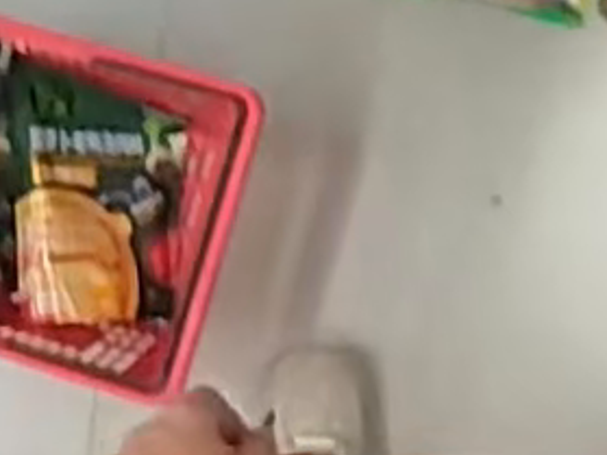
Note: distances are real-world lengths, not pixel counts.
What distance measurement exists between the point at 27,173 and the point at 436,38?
41.7 centimetres

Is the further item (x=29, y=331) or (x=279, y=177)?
(x=279, y=177)

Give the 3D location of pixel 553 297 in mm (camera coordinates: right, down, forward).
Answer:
(243, 67, 1453)

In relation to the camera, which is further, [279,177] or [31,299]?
[279,177]

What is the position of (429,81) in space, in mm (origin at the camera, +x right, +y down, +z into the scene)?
(123, -143, 1432)

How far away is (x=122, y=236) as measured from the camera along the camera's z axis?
1.39 m

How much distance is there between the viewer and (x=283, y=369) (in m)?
1.39

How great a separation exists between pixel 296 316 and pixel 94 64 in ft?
1.09

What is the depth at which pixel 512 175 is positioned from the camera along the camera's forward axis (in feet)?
4.73

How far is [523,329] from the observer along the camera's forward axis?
1.45m

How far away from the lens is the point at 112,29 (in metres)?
1.46

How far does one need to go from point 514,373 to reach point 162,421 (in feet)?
2.58

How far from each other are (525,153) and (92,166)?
422mm

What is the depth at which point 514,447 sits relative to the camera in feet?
4.75

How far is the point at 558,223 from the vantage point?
1449 mm

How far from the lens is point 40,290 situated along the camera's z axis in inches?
52.80

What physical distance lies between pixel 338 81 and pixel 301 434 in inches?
13.66

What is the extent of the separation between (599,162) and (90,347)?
52.4 centimetres

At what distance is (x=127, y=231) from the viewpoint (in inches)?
54.85

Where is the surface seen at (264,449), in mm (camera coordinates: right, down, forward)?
(-20, 109, 723)
